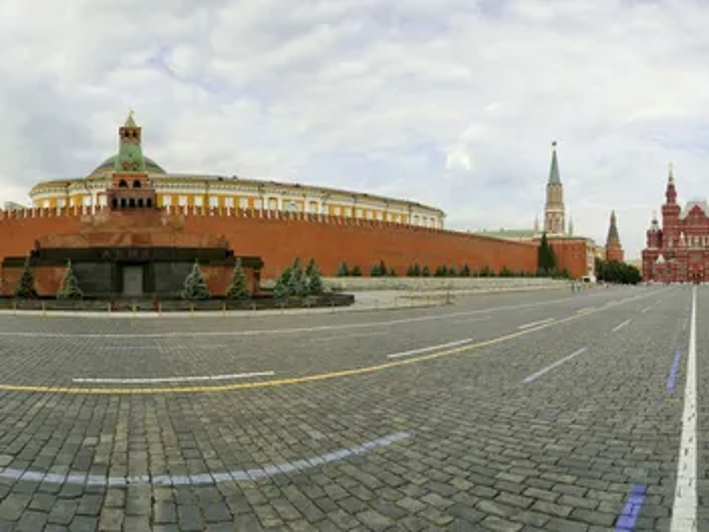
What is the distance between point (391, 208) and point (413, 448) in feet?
251

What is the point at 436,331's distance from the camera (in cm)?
1553

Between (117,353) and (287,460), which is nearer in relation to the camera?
(287,460)

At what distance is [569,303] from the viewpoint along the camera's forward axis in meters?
33.0

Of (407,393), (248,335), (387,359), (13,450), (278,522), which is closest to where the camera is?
(278,522)

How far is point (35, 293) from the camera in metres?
26.2

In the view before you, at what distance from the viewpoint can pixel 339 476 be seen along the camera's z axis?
4332 millimetres

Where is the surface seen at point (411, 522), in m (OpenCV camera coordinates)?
(0.35, 1.65, 3.68)

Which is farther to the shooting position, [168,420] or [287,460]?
[168,420]

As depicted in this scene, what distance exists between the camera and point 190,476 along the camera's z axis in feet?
13.7

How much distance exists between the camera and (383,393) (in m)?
7.24

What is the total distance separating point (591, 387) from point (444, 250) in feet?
170

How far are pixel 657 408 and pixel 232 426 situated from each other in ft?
16.0

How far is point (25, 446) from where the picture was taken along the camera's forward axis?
466 cm

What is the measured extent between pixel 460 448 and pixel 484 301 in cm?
3108

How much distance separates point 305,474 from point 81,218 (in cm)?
3838

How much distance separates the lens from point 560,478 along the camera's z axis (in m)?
4.50

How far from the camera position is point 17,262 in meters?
28.9

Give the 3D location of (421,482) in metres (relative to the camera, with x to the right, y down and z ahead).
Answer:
(0.48, 1.62, 4.30)

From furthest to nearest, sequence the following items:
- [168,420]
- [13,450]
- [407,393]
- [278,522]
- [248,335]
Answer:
[248,335] > [407,393] > [168,420] > [13,450] > [278,522]

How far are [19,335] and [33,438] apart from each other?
9915 millimetres

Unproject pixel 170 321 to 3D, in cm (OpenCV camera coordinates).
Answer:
(-639, 192, 1854)

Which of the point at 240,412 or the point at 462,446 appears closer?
the point at 462,446
